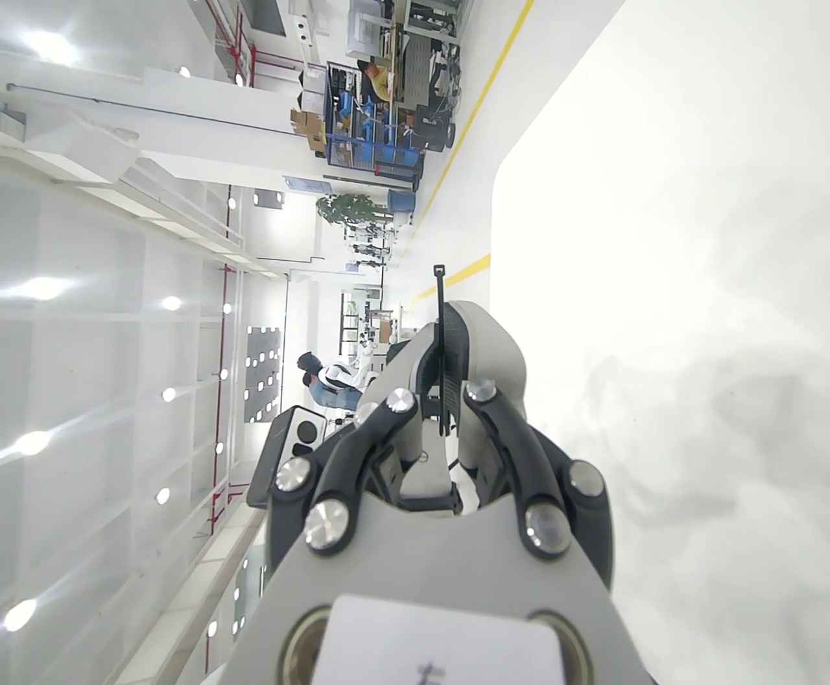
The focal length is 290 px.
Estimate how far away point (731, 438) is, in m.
0.178
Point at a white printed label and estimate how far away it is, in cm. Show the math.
Location: (376, 641)
Edge pixels: (323, 640), (557, 640)
Size in the image = 557 - 323 = 234 px
Real size ≈ 3.4 cm
Distance from the camera = focal length × real size / size in the image = 290 × 3.4 / 234 = 4.2 cm
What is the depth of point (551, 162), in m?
0.381
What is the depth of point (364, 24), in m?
3.119
